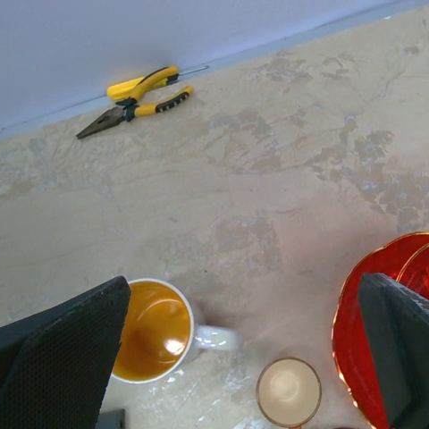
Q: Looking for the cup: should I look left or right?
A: Right.
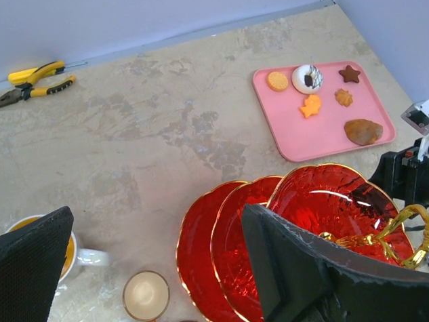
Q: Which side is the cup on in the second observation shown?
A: Left.
